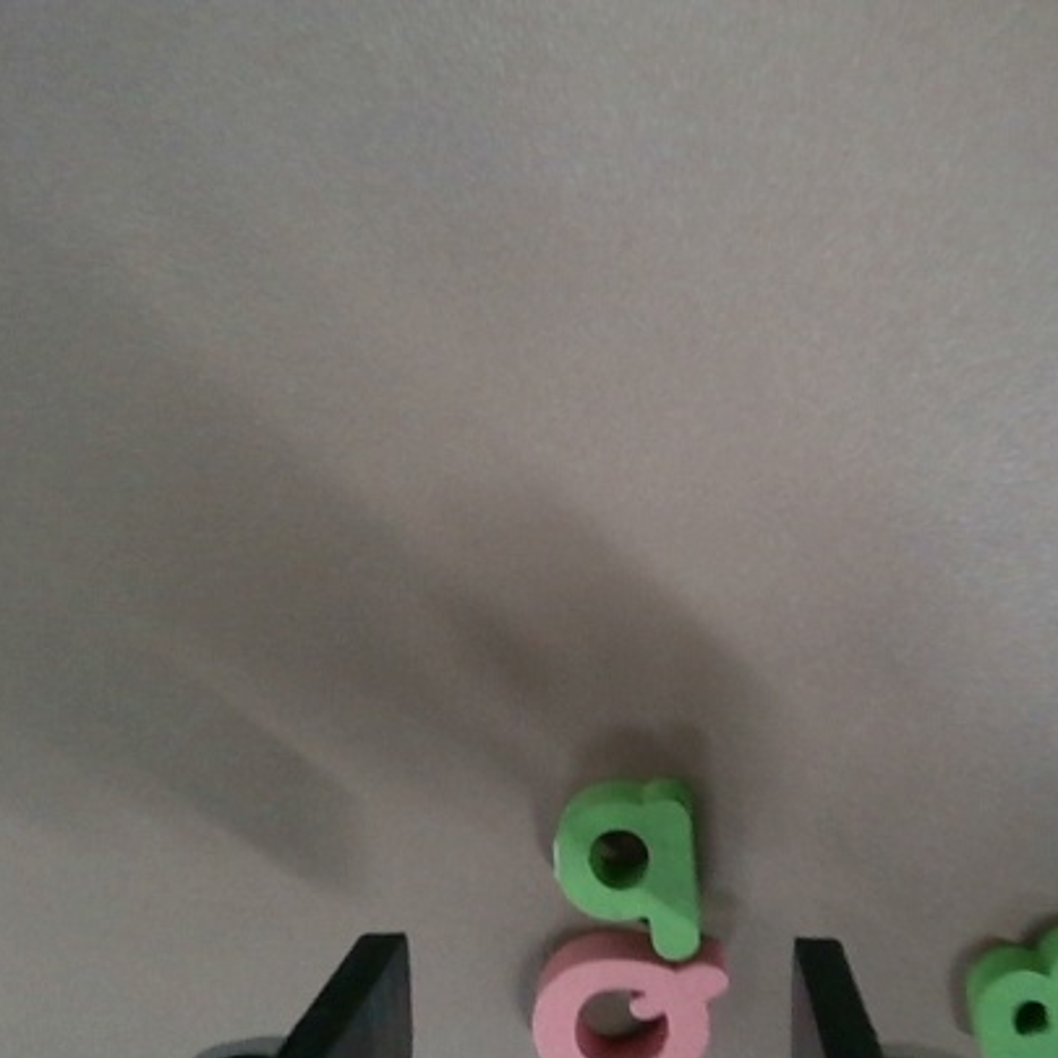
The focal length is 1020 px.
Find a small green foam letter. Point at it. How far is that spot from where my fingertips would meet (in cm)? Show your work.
Where the fingertips would meet: at (598, 1021), depth ≈ 16.4 cm
Small green foam letter: at (628, 863), depth ≈ 18.1 cm
Forward = object depth - fingertip depth = 18.1 - 16.4 = 1.7 cm
Right of the fingertips ≈ 0.4 cm
Down from the fingertips ≈ -2.2 cm
Total distance = √(forward² + right² + down²) = √(1.7² + 0.4² + (-2.2)²) = 2.8 cm
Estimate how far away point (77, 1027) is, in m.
0.196
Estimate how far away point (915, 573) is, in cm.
16.4
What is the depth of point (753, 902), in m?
0.186
